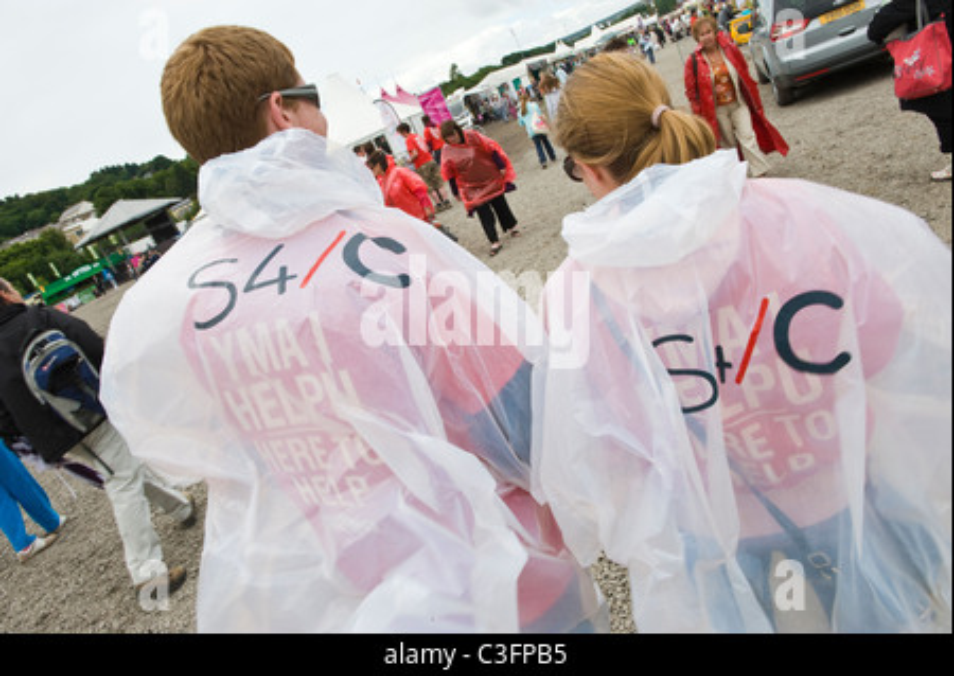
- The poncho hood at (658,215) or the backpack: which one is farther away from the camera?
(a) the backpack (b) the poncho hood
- a
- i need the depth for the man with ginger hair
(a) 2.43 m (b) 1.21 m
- b
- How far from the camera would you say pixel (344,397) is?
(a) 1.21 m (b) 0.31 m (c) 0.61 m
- a
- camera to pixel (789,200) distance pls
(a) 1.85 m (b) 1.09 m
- b
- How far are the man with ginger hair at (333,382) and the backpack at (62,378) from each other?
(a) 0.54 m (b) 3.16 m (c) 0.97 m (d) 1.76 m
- d
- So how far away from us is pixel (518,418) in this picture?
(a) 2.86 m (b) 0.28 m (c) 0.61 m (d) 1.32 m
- d
